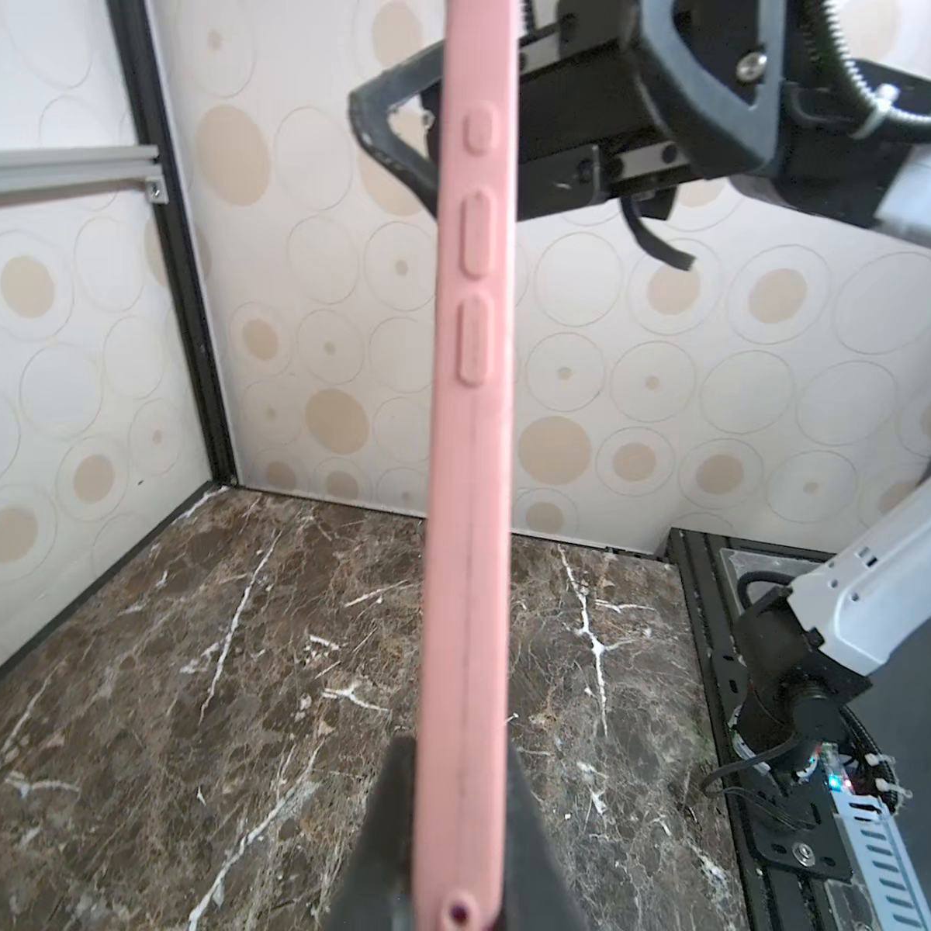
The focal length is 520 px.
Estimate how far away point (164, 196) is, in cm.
67.6
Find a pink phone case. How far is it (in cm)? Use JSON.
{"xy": [463, 680], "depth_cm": 6.3}
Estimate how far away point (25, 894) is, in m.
0.383
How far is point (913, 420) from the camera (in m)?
0.621
